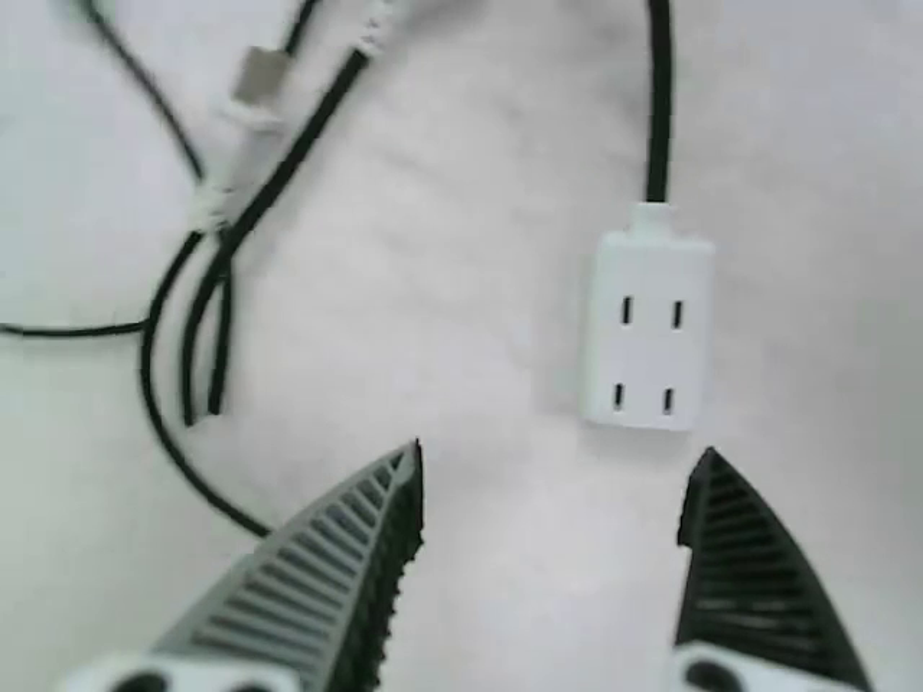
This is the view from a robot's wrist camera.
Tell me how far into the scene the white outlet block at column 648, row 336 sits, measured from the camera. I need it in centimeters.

17.8 centimeters

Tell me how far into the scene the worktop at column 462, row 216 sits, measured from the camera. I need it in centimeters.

18.2 centimeters

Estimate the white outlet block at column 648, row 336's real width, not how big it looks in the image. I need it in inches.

1.3 inches

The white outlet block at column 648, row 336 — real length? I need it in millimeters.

61 millimeters

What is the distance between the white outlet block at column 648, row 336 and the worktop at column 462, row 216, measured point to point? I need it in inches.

2.4 inches

